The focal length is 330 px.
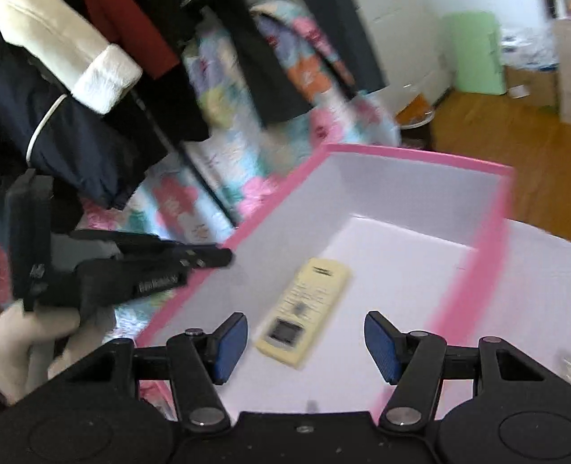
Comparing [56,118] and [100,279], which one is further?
[56,118]

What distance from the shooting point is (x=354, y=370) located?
0.279m

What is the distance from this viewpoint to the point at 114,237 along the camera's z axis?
0.893ft

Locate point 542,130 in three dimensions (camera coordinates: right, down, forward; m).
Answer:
(1.403, -0.587, 1.389)

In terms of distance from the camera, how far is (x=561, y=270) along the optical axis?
236mm

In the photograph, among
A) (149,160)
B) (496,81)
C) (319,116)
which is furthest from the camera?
(496,81)

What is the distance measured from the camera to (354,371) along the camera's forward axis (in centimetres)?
27.8

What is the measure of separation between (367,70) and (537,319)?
79.9 centimetres

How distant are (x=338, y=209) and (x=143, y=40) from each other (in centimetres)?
50.0

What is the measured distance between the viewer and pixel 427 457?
0.043m

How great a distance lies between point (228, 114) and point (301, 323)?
25.29 inches

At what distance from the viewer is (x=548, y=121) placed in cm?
141.1

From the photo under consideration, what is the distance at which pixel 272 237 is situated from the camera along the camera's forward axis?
1.143ft

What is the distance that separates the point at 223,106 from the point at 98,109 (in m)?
0.391

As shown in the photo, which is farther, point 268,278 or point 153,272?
point 268,278

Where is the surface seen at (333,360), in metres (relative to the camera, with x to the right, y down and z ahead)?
(0.044, 0.120, 0.295)

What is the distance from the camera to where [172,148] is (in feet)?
2.572

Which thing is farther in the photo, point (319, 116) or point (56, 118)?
point (319, 116)

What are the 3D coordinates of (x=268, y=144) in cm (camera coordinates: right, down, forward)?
(-4.9, -25.3, 94.9)

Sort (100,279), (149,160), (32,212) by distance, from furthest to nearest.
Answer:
(149,160)
(100,279)
(32,212)

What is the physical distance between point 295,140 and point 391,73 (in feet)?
3.531

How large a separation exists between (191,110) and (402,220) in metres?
0.506

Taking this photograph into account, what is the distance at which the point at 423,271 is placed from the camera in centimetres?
32.5
